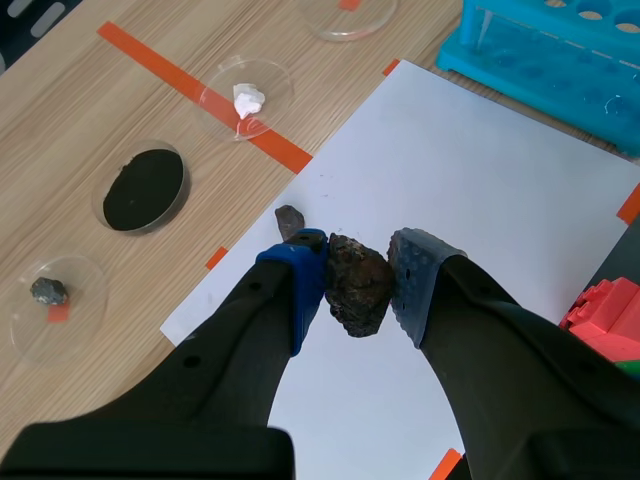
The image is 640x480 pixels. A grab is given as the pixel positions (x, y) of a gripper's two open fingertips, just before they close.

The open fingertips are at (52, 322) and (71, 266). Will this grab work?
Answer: Yes

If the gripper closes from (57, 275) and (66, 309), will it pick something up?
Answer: Yes

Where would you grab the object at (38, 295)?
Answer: [[46, 318], [69, 270]]

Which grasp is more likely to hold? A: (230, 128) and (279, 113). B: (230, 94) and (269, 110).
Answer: B

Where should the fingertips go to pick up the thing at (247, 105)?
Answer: [[227, 110], [276, 94]]

